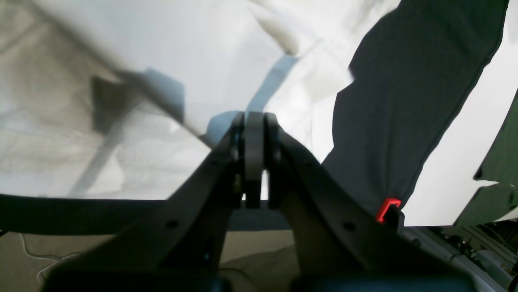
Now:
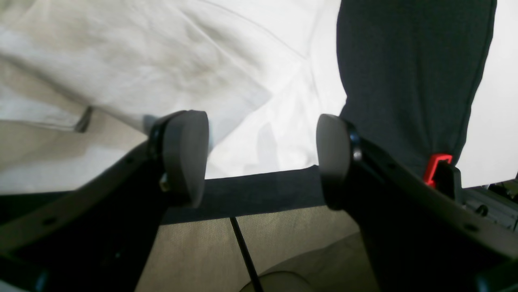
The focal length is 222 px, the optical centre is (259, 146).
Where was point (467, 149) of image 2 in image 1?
[413, 198]
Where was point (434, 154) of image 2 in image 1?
[388, 198]
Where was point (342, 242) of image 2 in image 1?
[291, 248]
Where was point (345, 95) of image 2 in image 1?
[332, 145]
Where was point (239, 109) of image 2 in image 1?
hidden
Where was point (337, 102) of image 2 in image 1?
[325, 149]
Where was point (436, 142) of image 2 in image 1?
[391, 189]
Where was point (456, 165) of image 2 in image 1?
[402, 209]
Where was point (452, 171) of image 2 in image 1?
[398, 214]
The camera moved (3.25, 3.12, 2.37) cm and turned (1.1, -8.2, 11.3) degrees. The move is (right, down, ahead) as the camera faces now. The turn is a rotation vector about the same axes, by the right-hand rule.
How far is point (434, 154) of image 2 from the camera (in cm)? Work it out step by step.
Match in image 1: (388, 198)
Lens distortion: small
Corrected for the turn = (388, 198) rotated by (-1.1, 8.2, -11.3) degrees = (445, 176)
Parallax in y = 176 − 154 = 22 px
Pixels from centre = 176 − 146 = 30 px
Depth = (focal length × move down − pixels from centre × move ahead) / parallax = (222 × 3.12 − 30 × 2.37) / 22 = (692.64 − 71.1) / 22 = 621.54 / 22 = 28.3 cm
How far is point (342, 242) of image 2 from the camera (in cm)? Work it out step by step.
Match in image 1: (291, 248)
Lens distortion: small
Corrected for the turn = (291, 248) rotated by (-1.1, 8.2, -11.3) degrees = (346, 245)
Parallax in x = 346 − 342 = 4 px, too small to triangulate
Depth ≈ 138.8 cm
